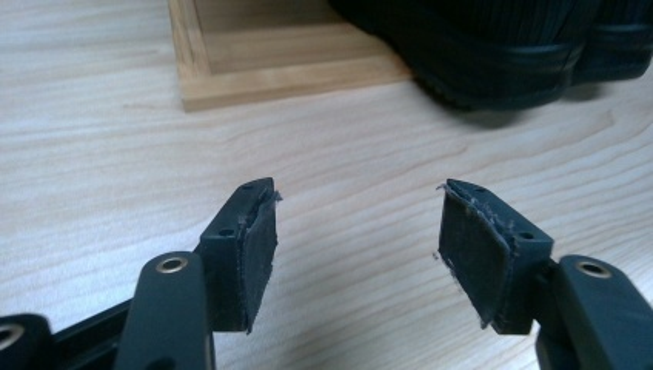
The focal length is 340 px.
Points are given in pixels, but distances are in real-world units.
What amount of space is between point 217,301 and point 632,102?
335 mm

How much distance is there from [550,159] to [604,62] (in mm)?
74

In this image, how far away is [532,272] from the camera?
7.0cm

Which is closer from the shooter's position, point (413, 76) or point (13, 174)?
point (13, 174)

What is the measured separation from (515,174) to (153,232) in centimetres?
20.2

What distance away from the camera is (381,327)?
0.460ft

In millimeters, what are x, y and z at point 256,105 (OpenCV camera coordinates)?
(-45, -51, 215)

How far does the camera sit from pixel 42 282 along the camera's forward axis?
13.7 centimetres

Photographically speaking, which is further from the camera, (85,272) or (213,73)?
(213,73)

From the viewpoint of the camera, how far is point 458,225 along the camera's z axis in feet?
0.29

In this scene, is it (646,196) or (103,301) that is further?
(646,196)

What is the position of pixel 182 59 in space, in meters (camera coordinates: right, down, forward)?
(-0.095, -0.083, 0.219)

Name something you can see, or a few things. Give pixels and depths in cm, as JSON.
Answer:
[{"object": "black shoe sole", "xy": [493, 70], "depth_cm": 18.5}]

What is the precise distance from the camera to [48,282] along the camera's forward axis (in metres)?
0.14

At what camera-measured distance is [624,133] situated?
23.5 centimetres

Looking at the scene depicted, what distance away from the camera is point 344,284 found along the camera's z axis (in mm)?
150

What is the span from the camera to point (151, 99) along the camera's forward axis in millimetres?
209

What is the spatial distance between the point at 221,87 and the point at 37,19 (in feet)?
0.55
